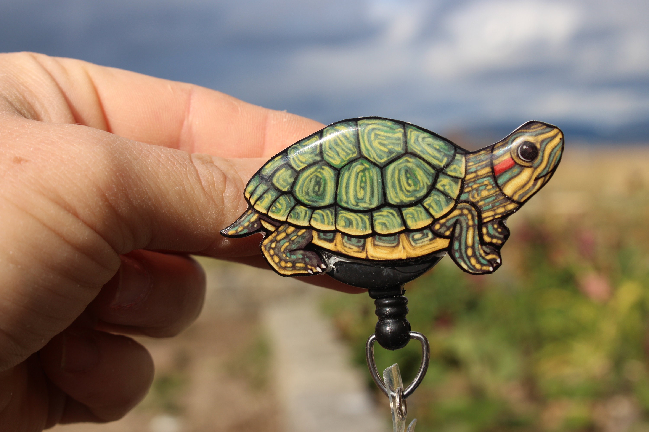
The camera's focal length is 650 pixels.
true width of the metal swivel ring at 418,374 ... 0.5 inches.
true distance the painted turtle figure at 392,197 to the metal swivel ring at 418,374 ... 1.5 inches.
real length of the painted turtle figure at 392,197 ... 2.5 inches.
